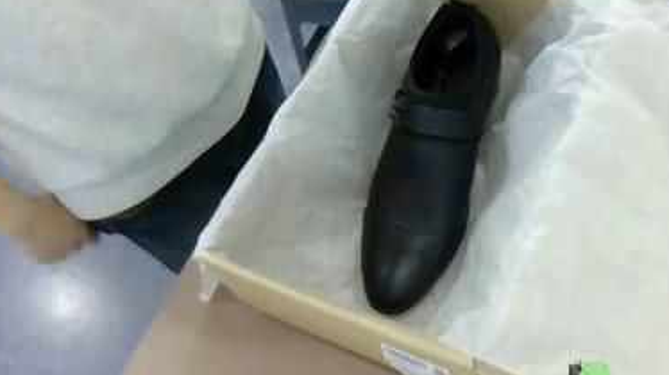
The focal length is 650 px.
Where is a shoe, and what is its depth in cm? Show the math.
Pixel: (414, 224)
Opposite edges: (384, 148), (472, 170)
Size in the image = √((472 - 384)² + (170 - 148)²) = 91 px
Real size ≈ 7.3 cm
Distance from the camera = focal length × real size / size in the image = 650 × 7.3 / 91 = 52.1 cm
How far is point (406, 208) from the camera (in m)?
0.506
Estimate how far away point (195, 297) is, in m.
0.569
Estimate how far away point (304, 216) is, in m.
0.528
